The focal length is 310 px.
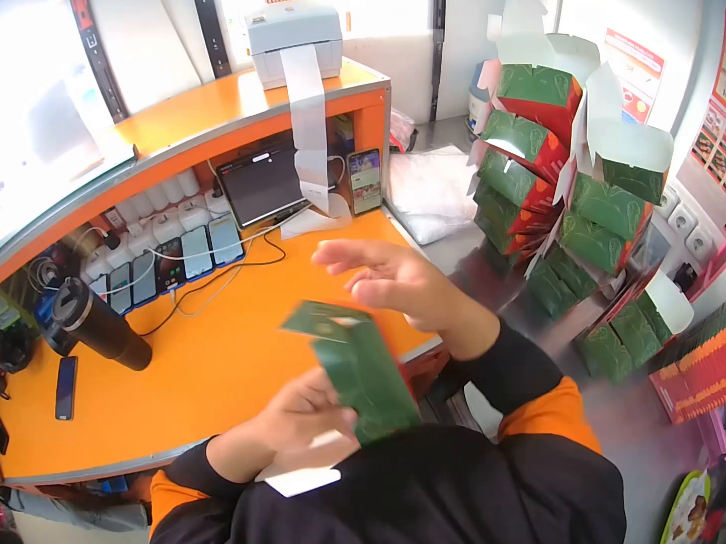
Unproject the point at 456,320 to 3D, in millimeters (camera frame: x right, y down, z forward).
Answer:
(77, 40, 245)

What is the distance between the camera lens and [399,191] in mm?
755

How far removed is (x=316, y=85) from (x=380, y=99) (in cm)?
13.6

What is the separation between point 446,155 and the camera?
830mm

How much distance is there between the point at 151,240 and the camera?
672 mm

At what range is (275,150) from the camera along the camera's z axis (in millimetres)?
671

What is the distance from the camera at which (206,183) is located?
0.768 m

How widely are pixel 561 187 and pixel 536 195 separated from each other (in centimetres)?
8.1

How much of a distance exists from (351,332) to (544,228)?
50.2 centimetres

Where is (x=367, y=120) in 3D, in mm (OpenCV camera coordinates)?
(12, -303, 567)

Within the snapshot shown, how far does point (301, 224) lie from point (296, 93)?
307mm

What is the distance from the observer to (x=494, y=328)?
0.866 ft

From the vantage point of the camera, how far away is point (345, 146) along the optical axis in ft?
2.641

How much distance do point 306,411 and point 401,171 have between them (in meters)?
0.681

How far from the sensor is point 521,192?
17.47 inches

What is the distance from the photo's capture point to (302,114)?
1.591 ft

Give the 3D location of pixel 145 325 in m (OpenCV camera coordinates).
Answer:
(-0.468, 0.120, 0.543)
